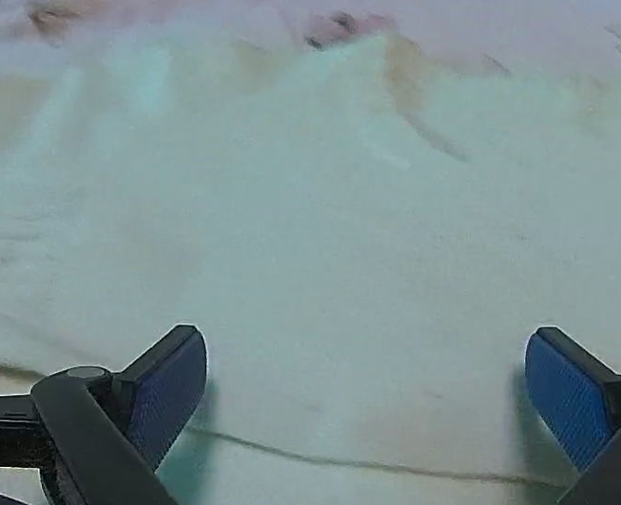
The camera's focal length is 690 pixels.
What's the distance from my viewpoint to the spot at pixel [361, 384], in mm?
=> 184 mm
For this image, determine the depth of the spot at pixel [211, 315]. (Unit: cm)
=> 20.5 cm
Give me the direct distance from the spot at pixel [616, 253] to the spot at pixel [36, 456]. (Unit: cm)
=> 17.2 cm
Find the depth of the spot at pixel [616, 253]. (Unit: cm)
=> 19.7 cm
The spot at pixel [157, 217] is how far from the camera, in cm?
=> 23.3 cm
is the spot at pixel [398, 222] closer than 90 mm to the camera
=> No
